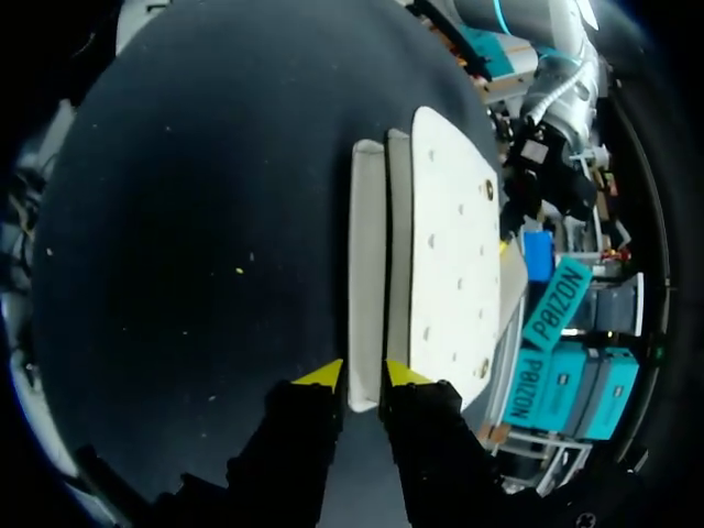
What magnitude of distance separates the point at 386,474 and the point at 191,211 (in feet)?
1.015

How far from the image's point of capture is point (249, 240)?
0.116 m

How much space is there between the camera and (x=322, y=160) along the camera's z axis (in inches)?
5.81

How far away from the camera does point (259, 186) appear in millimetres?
119

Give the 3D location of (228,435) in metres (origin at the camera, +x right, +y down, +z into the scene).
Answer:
(-0.082, 0.097, 0.098)

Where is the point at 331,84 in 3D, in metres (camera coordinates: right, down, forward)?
(-0.027, -0.160, 0.148)

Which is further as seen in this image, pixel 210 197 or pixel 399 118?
pixel 399 118

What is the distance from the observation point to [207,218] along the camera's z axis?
99mm

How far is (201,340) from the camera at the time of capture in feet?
0.317

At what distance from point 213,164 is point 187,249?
0.159 ft

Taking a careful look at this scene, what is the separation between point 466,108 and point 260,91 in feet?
1.503

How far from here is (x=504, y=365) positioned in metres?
0.756

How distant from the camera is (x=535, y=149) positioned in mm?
175

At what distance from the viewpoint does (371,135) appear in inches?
7.06

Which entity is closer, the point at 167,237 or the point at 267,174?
the point at 167,237

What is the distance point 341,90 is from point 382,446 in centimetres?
33.7

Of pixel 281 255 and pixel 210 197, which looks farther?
pixel 281 255

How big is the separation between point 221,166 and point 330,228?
0.081 meters

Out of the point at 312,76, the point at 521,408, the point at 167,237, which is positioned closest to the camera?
the point at 167,237

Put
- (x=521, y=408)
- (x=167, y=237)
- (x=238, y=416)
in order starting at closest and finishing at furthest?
(x=167, y=237) < (x=238, y=416) < (x=521, y=408)

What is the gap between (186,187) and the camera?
0.293ft

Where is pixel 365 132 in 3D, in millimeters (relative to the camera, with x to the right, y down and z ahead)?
(1, -121, 174)

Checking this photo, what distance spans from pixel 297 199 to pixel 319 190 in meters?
0.018
